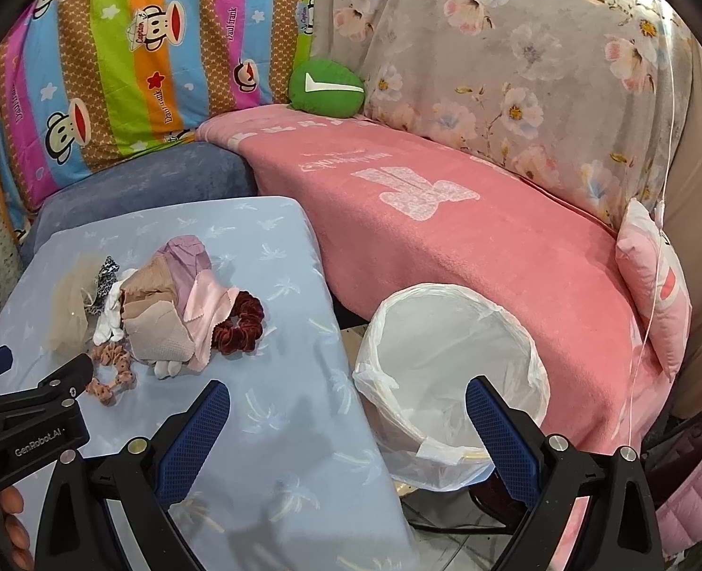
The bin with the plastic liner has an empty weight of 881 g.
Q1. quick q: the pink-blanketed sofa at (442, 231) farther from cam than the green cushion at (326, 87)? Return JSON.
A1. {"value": false}

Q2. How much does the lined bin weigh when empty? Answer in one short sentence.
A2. The empty bin weighs 881 g.

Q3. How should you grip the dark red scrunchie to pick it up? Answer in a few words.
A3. Pinch its gathered fabric gently

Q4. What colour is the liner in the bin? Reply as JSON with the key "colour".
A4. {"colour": "white"}

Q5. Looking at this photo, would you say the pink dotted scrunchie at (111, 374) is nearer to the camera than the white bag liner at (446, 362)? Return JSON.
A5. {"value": true}

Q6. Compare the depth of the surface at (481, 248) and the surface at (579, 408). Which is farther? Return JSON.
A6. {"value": "surface at (481, 248)"}

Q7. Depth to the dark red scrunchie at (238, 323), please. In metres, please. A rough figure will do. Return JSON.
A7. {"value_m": 0.31}

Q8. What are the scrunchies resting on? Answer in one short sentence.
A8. They are resting on a light blue patterned cloth.

